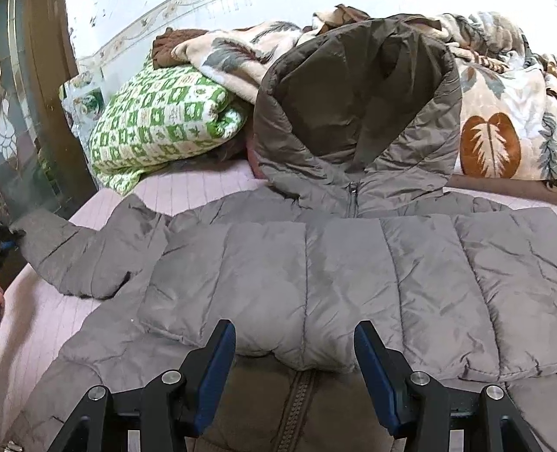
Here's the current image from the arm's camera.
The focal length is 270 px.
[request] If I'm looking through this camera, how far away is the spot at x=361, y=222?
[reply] 0.254 m
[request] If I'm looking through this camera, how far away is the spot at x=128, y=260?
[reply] 0.280 m
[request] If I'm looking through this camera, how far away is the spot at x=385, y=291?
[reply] 0.182 m
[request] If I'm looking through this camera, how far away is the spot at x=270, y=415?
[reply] 0.135 m
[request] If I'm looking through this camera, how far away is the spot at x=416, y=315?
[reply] 0.158 m
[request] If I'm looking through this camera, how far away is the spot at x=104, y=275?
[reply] 0.268 m
